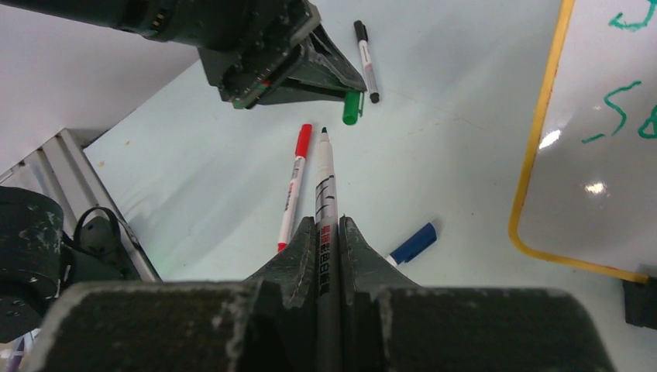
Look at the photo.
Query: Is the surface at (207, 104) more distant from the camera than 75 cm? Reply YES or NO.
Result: NO
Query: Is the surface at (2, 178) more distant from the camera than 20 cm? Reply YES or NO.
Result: YES
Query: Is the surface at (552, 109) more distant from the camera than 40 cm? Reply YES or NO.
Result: NO
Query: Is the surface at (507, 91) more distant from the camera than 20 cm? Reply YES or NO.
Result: YES
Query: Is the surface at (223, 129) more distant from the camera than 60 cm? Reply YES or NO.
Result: NO
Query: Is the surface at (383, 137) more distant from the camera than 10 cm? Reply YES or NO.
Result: YES
